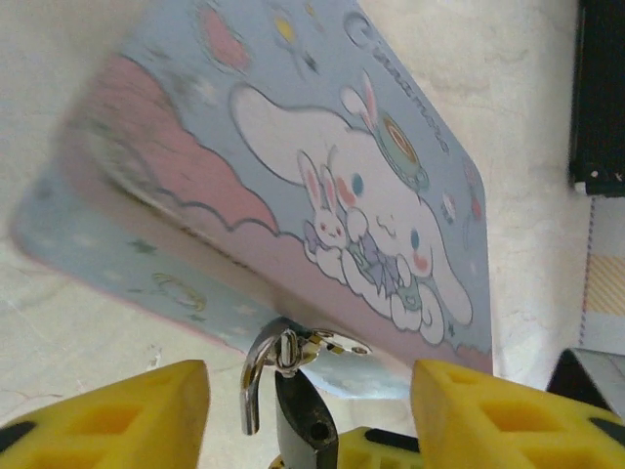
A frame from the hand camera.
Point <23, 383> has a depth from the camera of 0.149 m.
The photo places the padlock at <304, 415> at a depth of 0.113 m.
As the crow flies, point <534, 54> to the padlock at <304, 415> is 0.465 m.
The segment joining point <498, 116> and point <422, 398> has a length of 0.361 m.
